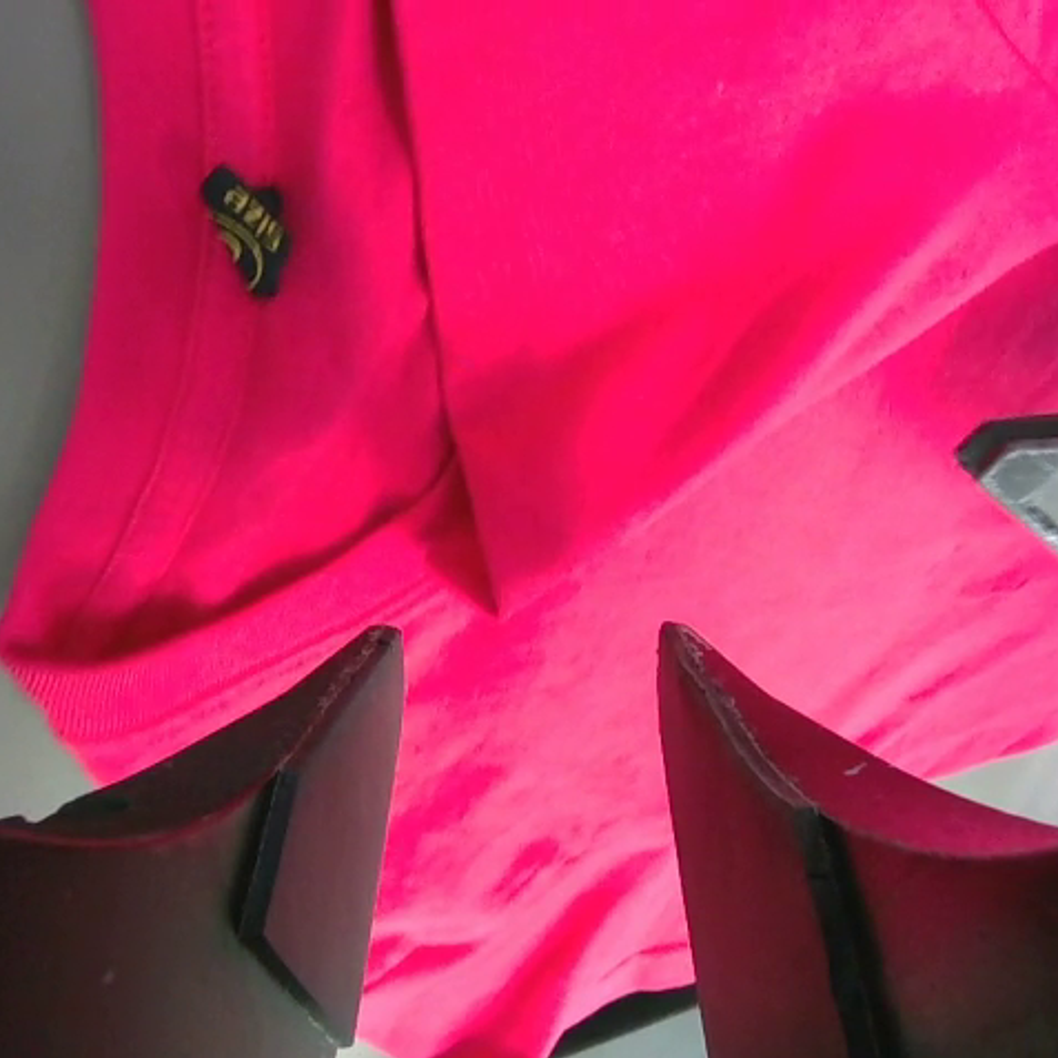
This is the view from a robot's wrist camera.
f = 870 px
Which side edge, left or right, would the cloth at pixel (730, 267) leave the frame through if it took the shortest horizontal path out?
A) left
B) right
B
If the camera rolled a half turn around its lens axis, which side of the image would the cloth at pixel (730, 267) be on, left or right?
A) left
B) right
A
